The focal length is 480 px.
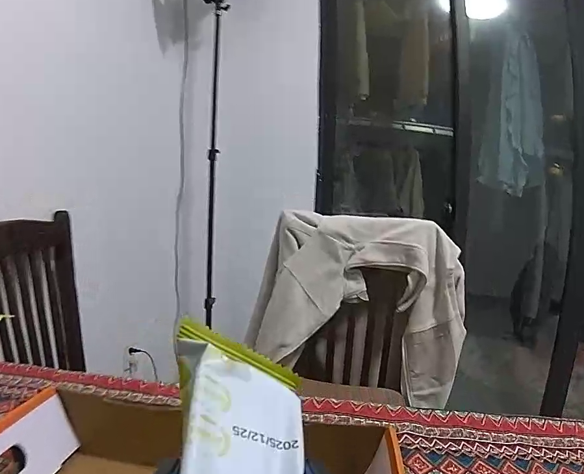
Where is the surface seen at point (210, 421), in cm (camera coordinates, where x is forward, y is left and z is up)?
(12.0, 2.2, -4.8)

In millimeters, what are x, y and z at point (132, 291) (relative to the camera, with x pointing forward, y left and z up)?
(1542, 531, -172)

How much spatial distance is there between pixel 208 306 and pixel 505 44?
1756mm

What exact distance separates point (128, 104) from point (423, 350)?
1.174 m

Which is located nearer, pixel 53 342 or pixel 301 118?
pixel 53 342

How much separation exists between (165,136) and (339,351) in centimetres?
100.5

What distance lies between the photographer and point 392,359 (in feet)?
4.068

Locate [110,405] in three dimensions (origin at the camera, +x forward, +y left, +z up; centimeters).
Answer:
(41.2, 17.1, -15.5)

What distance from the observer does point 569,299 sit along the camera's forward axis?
1865mm

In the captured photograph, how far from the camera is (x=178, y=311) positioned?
182.1 cm

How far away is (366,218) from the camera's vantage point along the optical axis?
4.175 ft

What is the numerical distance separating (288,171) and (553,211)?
1.282 m

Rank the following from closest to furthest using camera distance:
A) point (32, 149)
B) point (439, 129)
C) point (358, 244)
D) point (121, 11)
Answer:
point (32, 149), point (358, 244), point (121, 11), point (439, 129)

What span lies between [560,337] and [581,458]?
5.450 feet

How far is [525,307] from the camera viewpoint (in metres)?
2.127

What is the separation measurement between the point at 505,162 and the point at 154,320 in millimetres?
1838

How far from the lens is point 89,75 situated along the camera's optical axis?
1.261m

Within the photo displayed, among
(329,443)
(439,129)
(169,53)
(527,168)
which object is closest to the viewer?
(329,443)

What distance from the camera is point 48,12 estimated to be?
1.037 meters

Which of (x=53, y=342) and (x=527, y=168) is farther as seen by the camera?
(x=527, y=168)

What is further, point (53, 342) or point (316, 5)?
point (316, 5)

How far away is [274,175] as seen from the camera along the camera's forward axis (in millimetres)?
1873

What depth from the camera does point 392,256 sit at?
1222mm
